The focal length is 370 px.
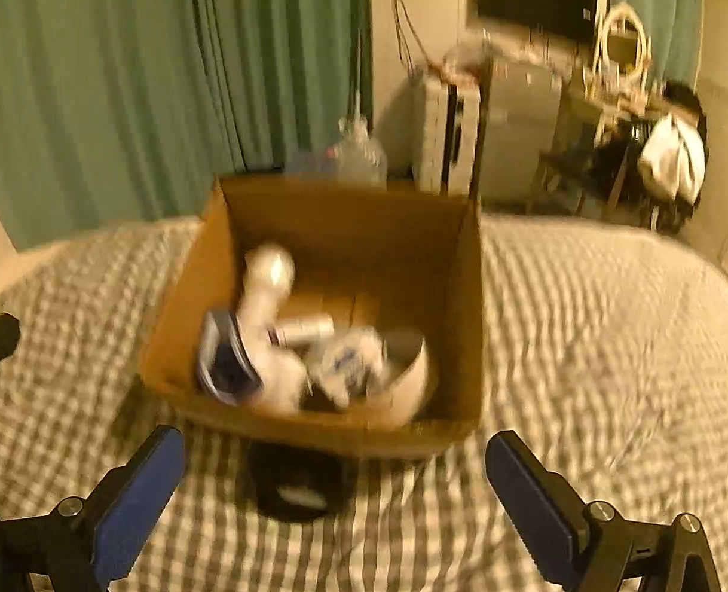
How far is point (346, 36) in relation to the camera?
1.68m

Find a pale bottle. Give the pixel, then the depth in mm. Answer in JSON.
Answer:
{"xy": [269, 281], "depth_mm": 322}

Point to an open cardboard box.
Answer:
[464, 305]

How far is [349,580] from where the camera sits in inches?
7.73

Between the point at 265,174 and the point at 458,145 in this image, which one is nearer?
the point at 458,145

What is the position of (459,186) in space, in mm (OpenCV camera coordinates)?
(500, -571, 1816)

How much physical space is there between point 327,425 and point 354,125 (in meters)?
1.54

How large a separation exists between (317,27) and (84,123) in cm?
137.3

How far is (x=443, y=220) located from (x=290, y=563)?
29.7 centimetres

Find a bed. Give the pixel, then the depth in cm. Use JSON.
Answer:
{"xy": [606, 341], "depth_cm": 31.8}

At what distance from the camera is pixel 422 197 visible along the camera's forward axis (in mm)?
288

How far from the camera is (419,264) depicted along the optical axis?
0.36 metres

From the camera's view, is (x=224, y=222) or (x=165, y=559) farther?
(x=224, y=222)

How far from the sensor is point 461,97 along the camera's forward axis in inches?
58.26

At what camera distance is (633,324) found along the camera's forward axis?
13.02 inches

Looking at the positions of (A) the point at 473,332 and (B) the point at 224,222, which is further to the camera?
(B) the point at 224,222

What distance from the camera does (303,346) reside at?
0.999ft

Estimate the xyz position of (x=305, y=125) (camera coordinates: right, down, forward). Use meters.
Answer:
(-0.328, -1.018, 2.007)

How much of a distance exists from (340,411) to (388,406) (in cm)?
3.9

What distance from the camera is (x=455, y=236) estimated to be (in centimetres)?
31.8
